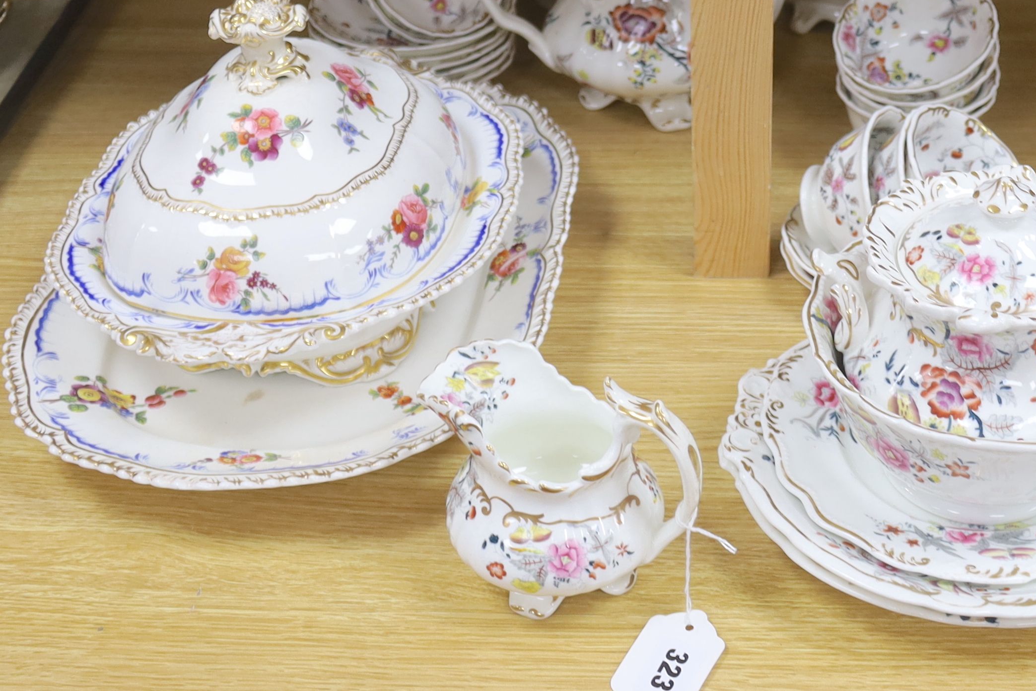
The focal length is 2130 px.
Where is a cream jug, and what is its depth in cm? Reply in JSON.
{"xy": [555, 477], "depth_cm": 98.3}
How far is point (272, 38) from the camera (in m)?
1.05
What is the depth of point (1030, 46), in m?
1.42
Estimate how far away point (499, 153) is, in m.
1.15
